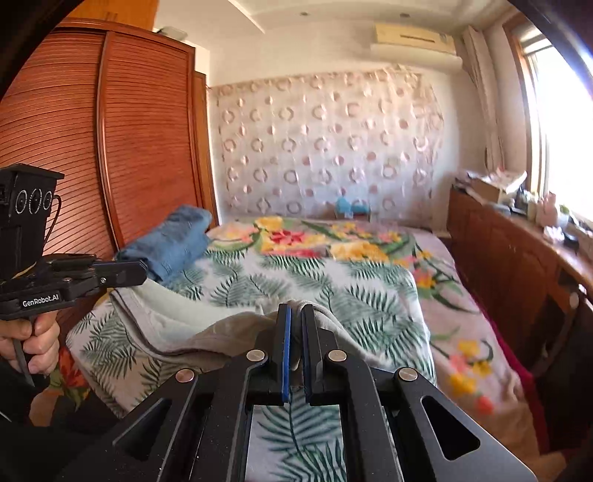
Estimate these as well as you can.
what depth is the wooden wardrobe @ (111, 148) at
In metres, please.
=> 0.70 m.
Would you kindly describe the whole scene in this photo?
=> This is a bedroom with a large bed covered in floral and leaf-patterned bedding, and some fabrics lying on top of it. There is wooden furniture on both sides, a patterned curtain hanging on the far wall, and a bright window on the right. Black gripper jaws reach in from the bottom, and a hand holds another black gripper device on the left.
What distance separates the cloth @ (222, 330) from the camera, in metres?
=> 0.14 m.
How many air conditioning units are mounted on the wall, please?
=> One air conditioning unit.
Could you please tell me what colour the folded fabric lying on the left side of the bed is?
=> The folded fabric on the left side of the bed is blue.
